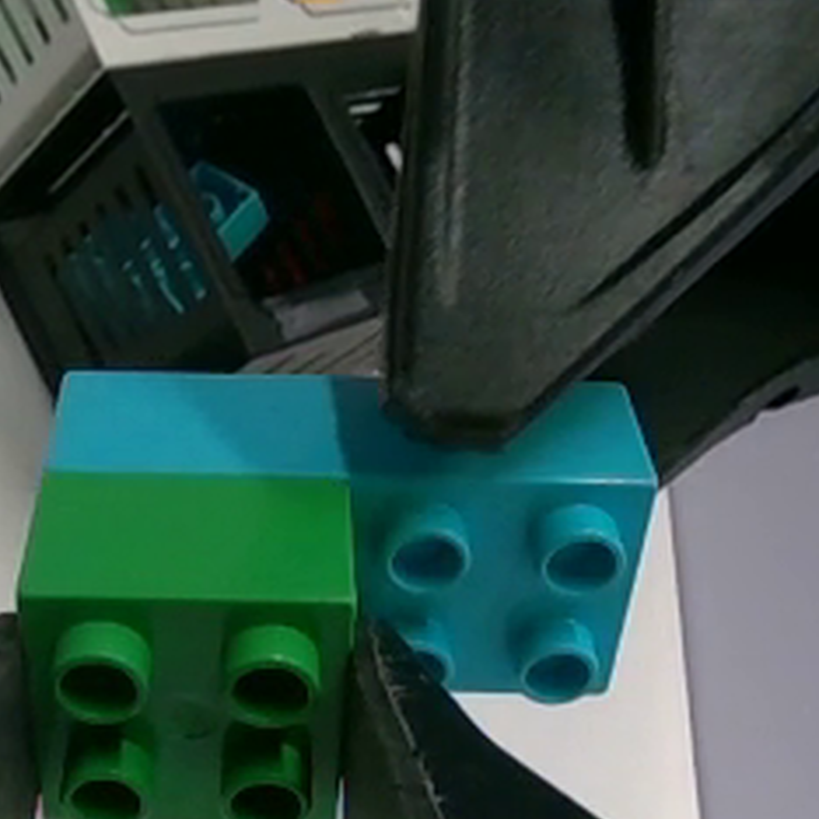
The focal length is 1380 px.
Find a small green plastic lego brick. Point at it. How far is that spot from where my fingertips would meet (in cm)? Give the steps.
Where the fingertips would meet: pixel (187, 650), depth ≈ 14.9 cm
Small green plastic lego brick: pixel (183, 600), depth ≈ 12.8 cm
Ahead = object depth - fingertip depth = 12.8 - 14.9 = -2.1 cm
Right of the fingertips ≈ 0.0 cm
Down from the fingertips ≈ -0.7 cm
Distance = √(ahead² + right² + down²) = √((-2.1)² + 0.0² + (-0.7)²) = 2.2 cm
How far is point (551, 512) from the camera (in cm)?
14.4
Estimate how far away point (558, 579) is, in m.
0.147
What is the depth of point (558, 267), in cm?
13.6
